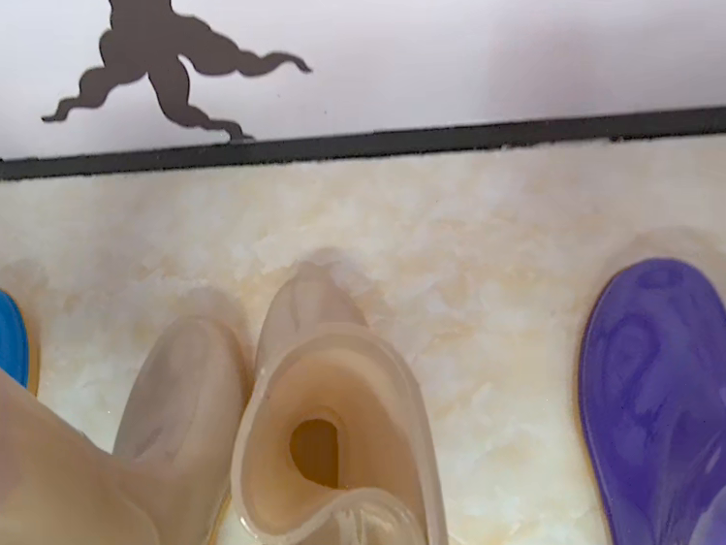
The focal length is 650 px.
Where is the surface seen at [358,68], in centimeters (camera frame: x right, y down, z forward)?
(-0.8, -15.2, 52.0)

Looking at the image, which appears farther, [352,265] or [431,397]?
[352,265]

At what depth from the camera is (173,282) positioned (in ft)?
1.634

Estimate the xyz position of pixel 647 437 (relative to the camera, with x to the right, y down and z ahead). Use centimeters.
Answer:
(14.2, 7.8, 35.9)

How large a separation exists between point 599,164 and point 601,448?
20.5cm

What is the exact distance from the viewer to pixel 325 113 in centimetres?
55.7

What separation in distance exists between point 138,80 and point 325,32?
0.543ft

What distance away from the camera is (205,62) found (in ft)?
1.685

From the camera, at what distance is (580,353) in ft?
1.390

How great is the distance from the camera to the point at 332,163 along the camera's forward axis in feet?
1.741

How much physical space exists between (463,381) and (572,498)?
3.49 inches

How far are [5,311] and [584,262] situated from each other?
423 mm

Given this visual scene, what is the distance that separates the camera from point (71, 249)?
1.715 ft

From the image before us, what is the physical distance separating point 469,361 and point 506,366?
2.3 cm

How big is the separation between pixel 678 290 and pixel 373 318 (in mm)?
186

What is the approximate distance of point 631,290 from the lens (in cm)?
41.7

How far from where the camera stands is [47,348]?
1.589 ft

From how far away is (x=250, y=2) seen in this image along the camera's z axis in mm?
470

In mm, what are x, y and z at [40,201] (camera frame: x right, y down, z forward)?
(-291, -60, 549)
